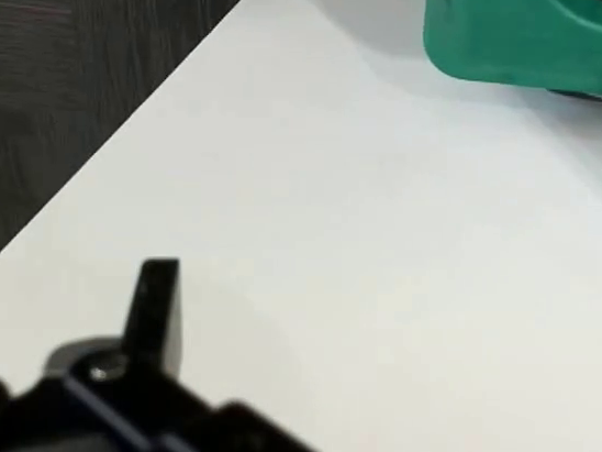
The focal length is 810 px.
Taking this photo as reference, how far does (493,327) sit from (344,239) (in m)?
0.121

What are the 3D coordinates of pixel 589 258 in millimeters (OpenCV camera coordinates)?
(191, 22, 554)

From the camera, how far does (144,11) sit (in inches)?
61.91

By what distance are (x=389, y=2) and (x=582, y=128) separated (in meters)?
0.323

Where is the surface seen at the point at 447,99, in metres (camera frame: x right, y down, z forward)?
(0.131, -0.114, 0.734)

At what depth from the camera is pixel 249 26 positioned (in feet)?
2.858

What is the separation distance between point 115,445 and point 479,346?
407 millimetres

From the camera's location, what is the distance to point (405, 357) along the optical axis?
18.83 inches

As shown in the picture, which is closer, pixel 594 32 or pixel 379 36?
pixel 594 32

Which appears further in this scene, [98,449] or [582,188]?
[582,188]

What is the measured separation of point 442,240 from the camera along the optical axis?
0.570 metres

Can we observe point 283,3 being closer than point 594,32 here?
No

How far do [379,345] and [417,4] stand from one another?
54.5 cm

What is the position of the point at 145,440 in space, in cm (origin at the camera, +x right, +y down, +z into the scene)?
(-1.9, 2.6, 9.7)

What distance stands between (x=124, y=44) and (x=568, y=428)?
1383 millimetres

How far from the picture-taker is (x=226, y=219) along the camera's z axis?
58.6cm

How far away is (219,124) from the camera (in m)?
0.700

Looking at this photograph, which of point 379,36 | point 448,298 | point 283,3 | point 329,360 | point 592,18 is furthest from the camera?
point 283,3

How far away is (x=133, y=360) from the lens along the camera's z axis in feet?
0.387

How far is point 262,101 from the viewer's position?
2.407 feet

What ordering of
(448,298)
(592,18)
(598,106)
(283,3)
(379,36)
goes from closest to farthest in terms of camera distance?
1. (448,298)
2. (592,18)
3. (598,106)
4. (379,36)
5. (283,3)

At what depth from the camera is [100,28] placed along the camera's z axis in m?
1.629

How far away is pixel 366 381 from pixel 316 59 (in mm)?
423
